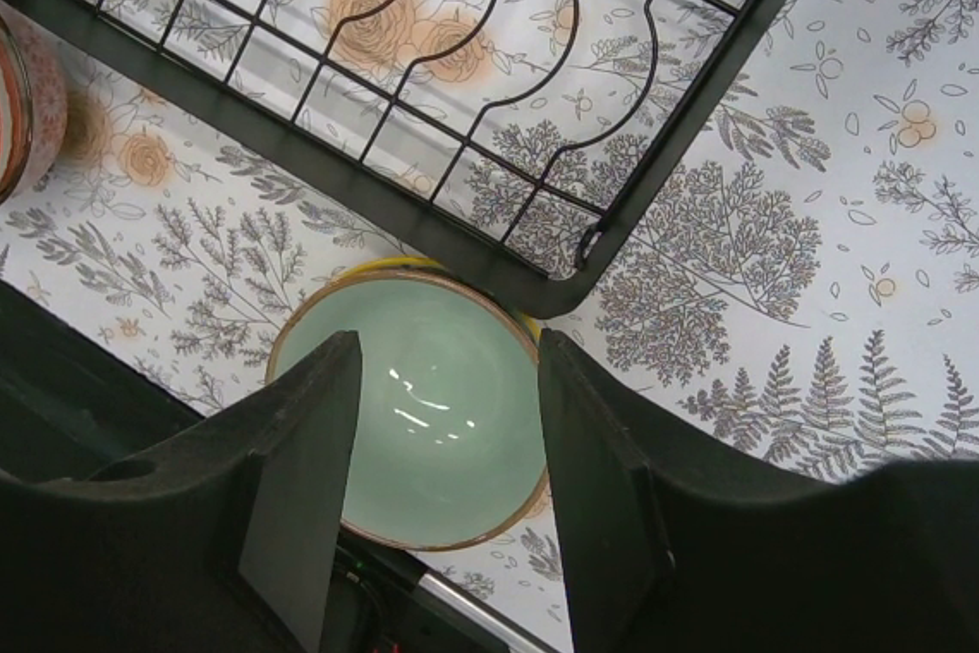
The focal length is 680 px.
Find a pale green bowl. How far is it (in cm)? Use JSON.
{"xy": [447, 461], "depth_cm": 29.5}
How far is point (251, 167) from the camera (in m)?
0.335
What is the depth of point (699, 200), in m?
0.290
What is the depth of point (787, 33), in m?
0.267
